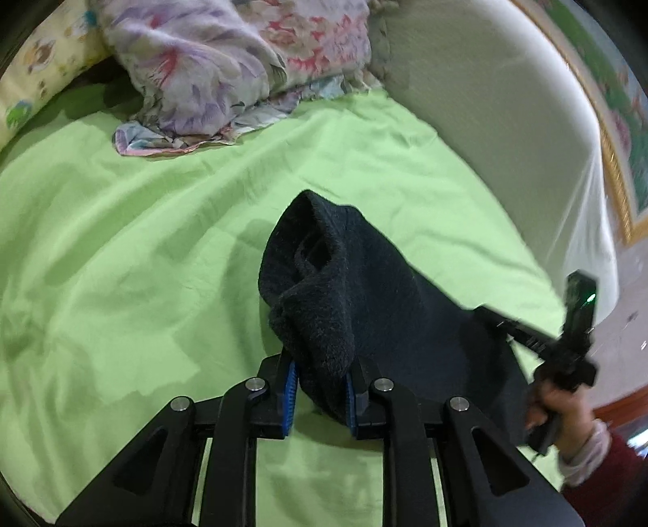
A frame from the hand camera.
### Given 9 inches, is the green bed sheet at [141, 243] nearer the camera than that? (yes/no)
Yes

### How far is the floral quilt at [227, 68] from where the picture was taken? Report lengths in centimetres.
14.3

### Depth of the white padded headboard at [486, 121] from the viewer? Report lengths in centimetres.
39.0

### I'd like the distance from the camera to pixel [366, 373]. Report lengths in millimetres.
86

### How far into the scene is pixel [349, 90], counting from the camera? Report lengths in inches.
12.1

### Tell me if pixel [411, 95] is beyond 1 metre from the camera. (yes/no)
No

